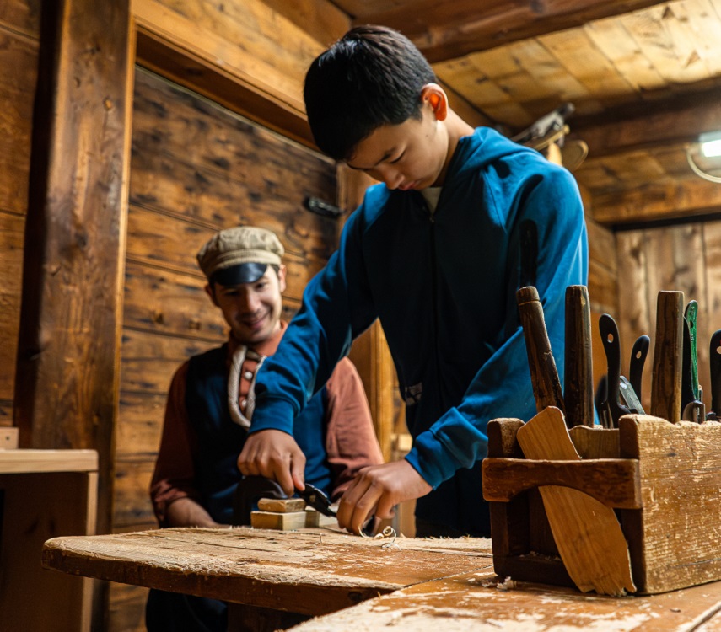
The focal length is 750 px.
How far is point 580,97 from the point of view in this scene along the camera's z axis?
4.17 m

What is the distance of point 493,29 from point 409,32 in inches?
14.4

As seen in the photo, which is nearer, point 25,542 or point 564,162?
point 25,542

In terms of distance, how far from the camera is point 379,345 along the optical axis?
3.35m

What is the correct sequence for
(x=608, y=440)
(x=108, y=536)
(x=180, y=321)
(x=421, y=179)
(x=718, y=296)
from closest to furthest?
(x=608, y=440) → (x=108, y=536) → (x=421, y=179) → (x=180, y=321) → (x=718, y=296)

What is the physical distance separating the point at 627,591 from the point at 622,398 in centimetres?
28

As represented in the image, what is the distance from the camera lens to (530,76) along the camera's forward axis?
390cm

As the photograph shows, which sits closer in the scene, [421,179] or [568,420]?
[568,420]

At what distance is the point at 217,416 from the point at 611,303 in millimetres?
4064

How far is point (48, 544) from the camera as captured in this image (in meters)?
1.06

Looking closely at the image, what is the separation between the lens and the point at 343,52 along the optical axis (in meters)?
1.38

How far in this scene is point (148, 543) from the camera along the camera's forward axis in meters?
1.07

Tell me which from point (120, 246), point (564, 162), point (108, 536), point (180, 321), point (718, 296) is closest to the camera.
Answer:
point (108, 536)

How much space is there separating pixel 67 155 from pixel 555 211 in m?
1.38

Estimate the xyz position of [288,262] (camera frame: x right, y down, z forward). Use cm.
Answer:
(-33, -25, 350)

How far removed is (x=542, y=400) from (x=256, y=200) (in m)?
2.68

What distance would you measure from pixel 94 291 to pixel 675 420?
5.57 ft

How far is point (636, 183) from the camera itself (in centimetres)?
531

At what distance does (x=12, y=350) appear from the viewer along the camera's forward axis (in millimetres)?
1975

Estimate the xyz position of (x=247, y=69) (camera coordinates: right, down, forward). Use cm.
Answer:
(-42, -92, 281)

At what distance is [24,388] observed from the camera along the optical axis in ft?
6.46

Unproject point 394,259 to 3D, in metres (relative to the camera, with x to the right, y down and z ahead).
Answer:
(0.07, -0.12, 1.58)

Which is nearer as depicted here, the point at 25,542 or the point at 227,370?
the point at 25,542
